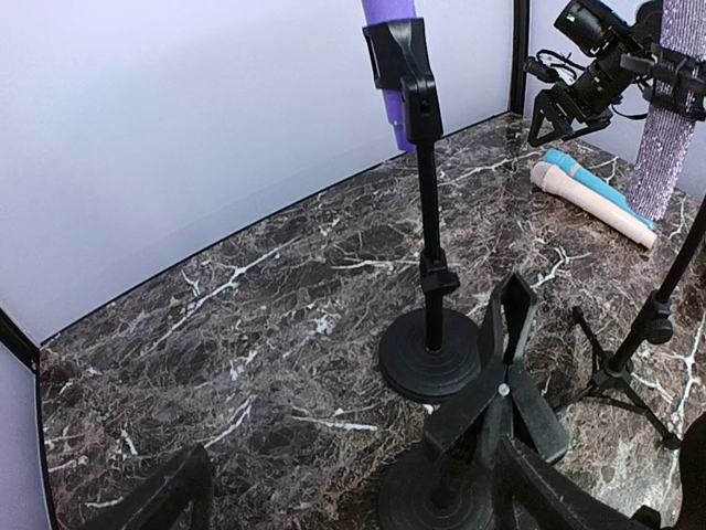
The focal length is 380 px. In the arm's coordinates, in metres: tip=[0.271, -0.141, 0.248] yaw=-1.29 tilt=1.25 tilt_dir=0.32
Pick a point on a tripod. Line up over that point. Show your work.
Tripod: pixel (651, 326)
Where the gripper would land: below the picture
Offset right in the picture: about 0.201 m
Offset up in the picture: about 0.088 m
Picture right, in the arm's axes = (cos(yaw), sin(yaw)) = (cos(-1.29), sin(-1.29)) = (0.277, -0.961)
Picture up, in the arm's axes = (-sin(yaw), cos(yaw)) = (0.961, 0.277)
Move = offset right * picture right + offset up * picture up = 0.201 * (0.277, -0.961) + 0.088 * (0.961, 0.277) = (0.140, -0.169) m
Target = tip + move = (0.271, -0.141) + (0.140, -0.169) = (0.411, -0.310) m
Distance to move = sqrt(0.140^2 + (-0.169)^2) = 0.219 m
Lined up already (within 0.02 m)? 0.219 >= 0.02, so no
